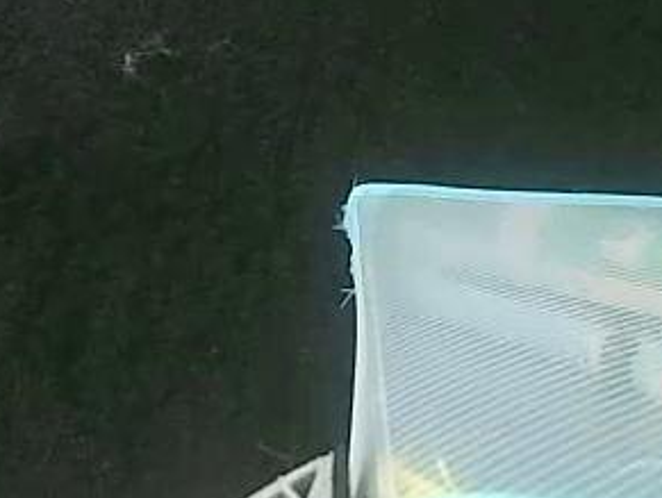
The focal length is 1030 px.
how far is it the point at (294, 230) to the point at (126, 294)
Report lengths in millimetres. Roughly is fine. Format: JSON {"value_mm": 56}
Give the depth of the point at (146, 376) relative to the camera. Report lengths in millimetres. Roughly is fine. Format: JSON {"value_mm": 317}
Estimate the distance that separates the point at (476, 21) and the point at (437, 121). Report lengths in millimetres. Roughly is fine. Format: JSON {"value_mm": 45}
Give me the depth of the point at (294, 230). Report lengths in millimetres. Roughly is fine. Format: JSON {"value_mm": 336}
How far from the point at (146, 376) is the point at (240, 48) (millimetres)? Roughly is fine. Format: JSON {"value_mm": 126}
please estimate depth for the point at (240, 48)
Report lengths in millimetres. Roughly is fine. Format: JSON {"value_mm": 378}
